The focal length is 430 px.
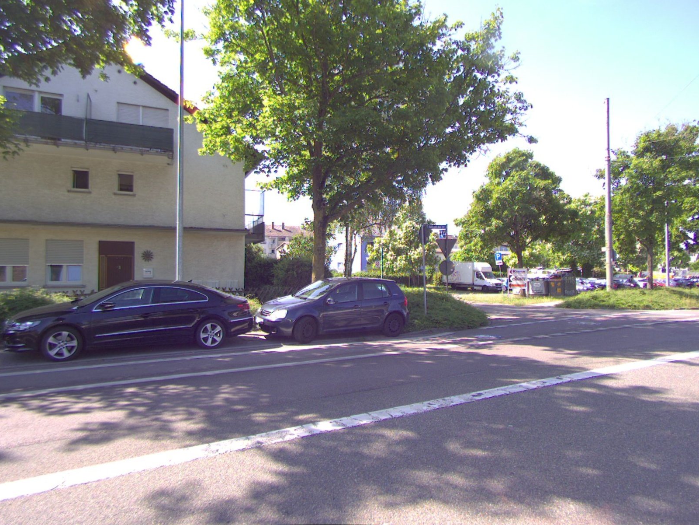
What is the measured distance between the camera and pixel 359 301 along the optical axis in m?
10.9

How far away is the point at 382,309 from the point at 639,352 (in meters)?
5.46

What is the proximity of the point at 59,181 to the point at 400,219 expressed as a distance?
37.4 m

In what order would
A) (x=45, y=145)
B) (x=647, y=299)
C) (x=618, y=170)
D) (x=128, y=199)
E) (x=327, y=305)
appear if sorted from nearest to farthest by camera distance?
1. (x=327, y=305)
2. (x=45, y=145)
3. (x=128, y=199)
4. (x=647, y=299)
5. (x=618, y=170)

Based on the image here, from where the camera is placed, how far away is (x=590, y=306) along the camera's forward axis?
65.7ft

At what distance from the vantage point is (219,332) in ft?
29.9

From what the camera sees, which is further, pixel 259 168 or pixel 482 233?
pixel 482 233

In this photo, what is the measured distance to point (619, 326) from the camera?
12.3 metres

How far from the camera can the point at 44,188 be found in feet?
52.1

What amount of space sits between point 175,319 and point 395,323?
5601 mm

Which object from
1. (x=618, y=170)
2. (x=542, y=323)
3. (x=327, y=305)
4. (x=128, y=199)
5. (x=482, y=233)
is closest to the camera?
(x=327, y=305)

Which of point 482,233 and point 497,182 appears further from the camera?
point 482,233

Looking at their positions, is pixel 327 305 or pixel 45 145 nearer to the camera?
pixel 327 305

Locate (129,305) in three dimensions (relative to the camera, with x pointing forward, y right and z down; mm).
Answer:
(8229, -4303, 798)

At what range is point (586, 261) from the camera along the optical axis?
6597cm

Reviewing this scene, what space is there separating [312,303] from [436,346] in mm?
3051

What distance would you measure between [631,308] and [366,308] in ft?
46.6

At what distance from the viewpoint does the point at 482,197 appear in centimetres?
3026

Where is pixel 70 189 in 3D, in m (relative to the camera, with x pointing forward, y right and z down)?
(16.27, -10.85, -2.72)

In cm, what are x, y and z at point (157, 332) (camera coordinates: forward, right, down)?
(835, -381, 134)

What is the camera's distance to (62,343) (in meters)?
7.59

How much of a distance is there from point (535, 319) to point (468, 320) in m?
2.72

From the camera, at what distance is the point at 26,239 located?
1567cm
